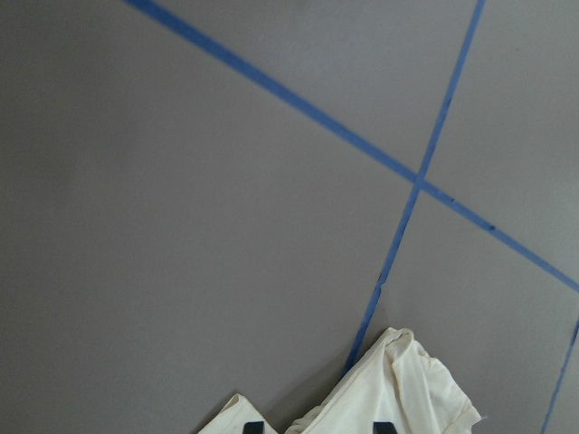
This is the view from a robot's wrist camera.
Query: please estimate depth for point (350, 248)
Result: 13.6 in
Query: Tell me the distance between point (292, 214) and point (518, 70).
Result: 12.1 in
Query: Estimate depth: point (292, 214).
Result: 12.3 in
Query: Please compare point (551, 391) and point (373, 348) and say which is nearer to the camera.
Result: point (373, 348)
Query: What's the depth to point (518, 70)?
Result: 17.1 in
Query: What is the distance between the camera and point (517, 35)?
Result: 16.9 in
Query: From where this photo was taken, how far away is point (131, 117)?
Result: 9.7 in
